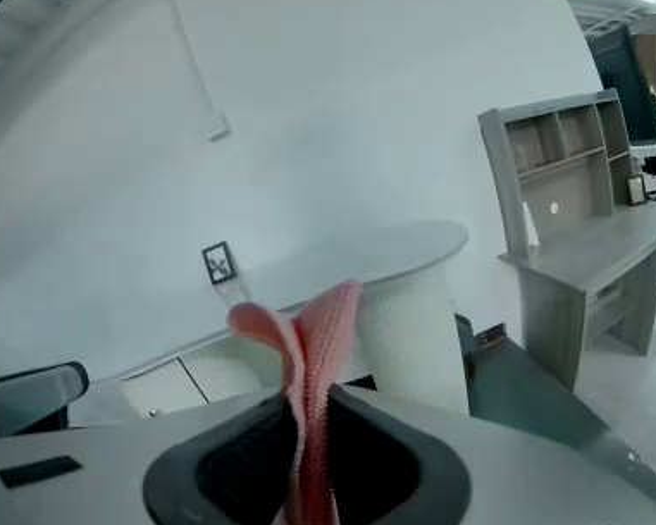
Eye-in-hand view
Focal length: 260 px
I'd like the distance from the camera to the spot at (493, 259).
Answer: ~1.082 m
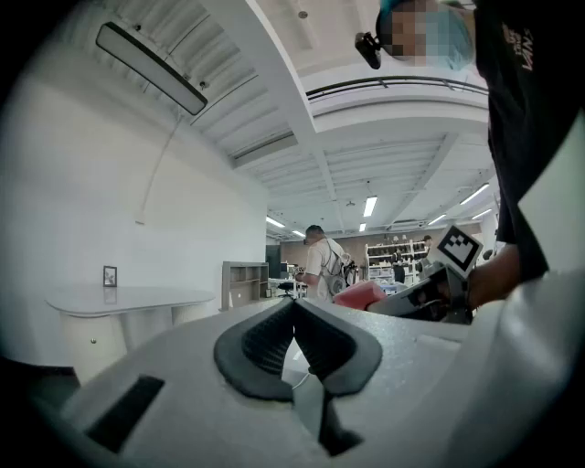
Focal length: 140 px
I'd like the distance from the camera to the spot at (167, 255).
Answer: ~1.050 m
